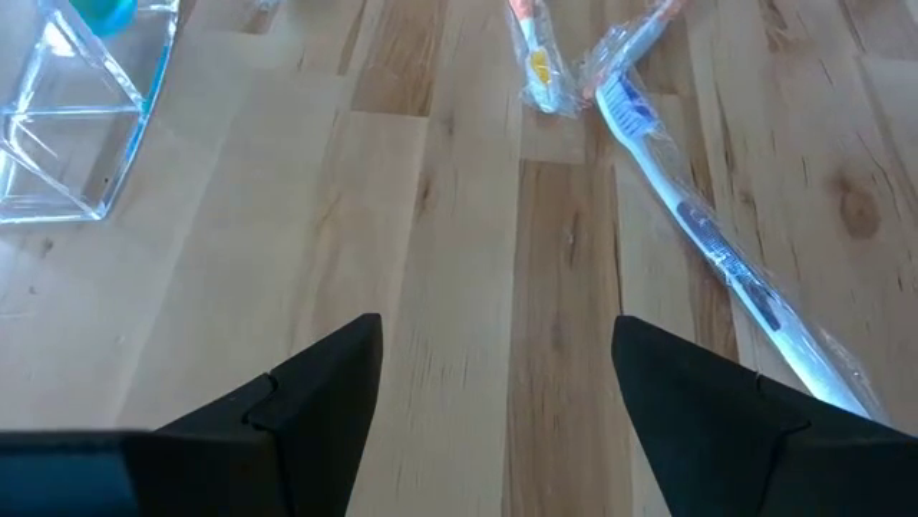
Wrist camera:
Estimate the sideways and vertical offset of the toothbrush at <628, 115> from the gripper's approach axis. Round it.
6 centimetres right and 5 centimetres up
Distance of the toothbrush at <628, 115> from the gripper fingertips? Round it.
around 14 centimetres
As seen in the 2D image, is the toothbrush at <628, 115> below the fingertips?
no
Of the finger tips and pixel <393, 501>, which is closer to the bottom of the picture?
pixel <393, 501>
